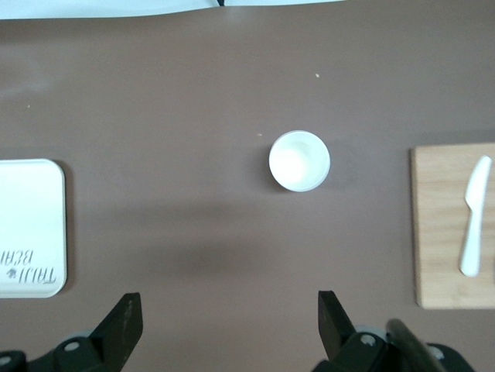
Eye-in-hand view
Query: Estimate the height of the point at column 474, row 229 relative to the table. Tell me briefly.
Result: The point at column 474, row 229 is 1.5 cm above the table.
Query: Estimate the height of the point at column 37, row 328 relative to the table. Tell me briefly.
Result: Relative to the table, the height of the point at column 37, row 328 is 0.0 cm.
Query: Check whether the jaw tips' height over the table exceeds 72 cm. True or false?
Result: false
